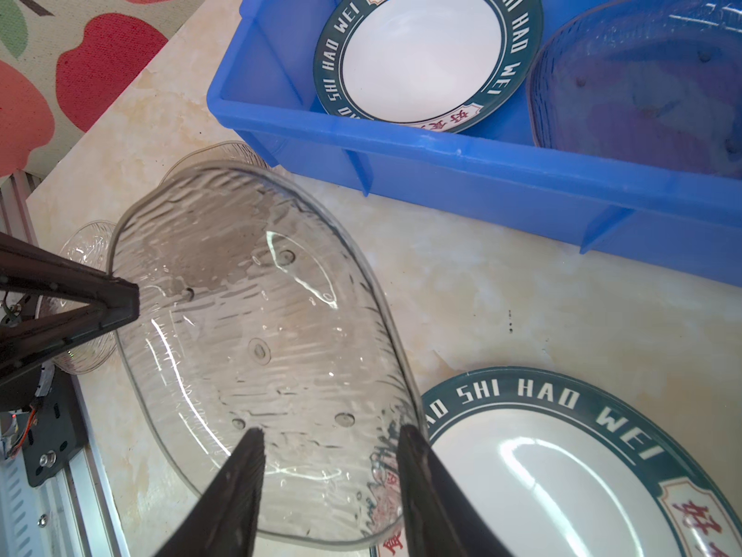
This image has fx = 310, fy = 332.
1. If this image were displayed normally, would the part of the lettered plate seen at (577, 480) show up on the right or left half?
Right
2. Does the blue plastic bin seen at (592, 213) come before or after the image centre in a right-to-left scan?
Before
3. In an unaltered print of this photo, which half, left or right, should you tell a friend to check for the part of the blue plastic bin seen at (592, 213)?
Right
